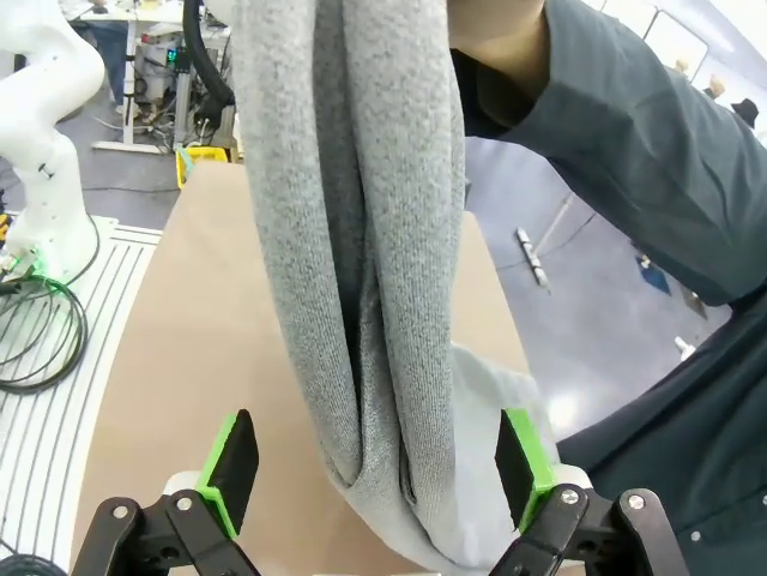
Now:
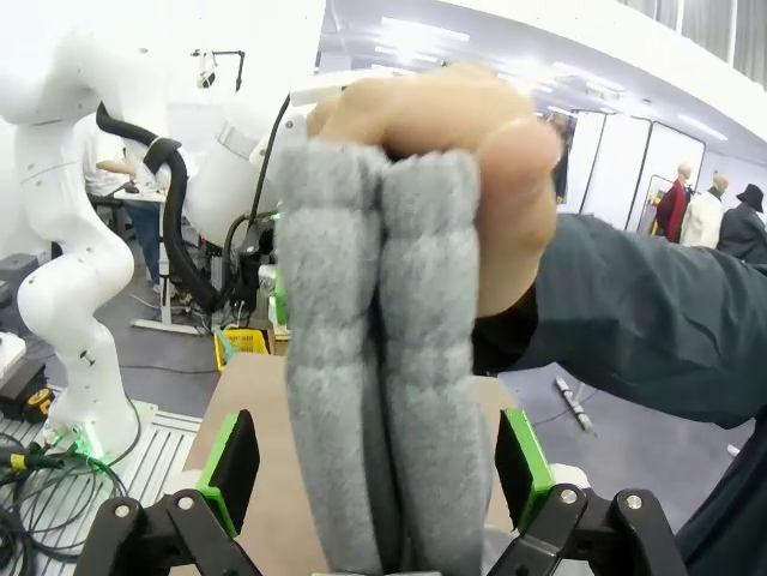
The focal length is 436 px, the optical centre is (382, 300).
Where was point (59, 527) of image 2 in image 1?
[16, 357]
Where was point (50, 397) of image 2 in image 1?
[8, 222]
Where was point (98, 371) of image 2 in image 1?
[57, 185]
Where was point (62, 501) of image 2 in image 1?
[19, 329]
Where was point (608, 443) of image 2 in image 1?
[560, 302]
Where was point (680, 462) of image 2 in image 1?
[627, 338]
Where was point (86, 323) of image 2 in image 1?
[47, 134]
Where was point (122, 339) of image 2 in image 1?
[84, 159]
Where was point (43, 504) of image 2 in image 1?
[1, 335]
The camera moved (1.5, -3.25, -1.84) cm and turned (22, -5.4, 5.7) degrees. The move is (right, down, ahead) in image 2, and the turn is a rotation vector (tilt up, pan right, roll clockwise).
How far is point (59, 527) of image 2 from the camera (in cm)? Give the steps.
In image 1: (16, 357)
Lens distortion: too large to triangulate
Depth ≈ 50.7 cm
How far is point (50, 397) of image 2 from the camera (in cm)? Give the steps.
In image 1: (8, 222)
Lens distortion: too large to triangulate
Depth ≈ 72.7 cm
